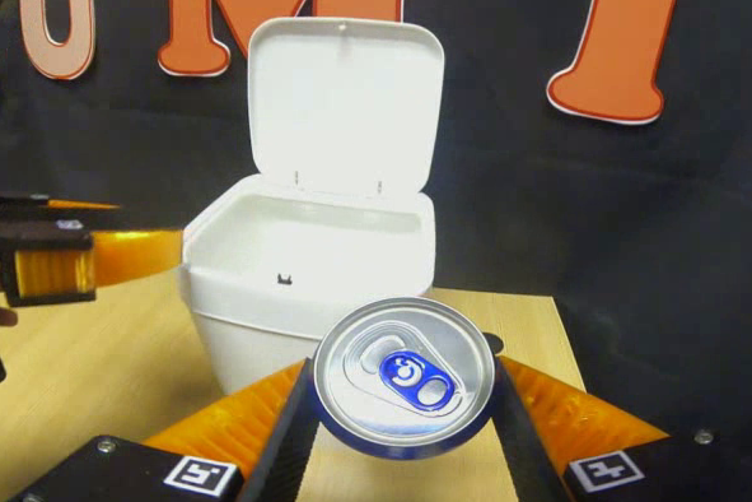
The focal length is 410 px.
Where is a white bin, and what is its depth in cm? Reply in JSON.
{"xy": [312, 240], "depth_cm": 45.8}
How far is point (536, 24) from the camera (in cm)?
39.1
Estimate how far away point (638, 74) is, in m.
0.403
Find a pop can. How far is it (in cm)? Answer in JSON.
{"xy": [402, 373], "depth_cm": 12.1}
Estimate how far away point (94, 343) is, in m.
0.439
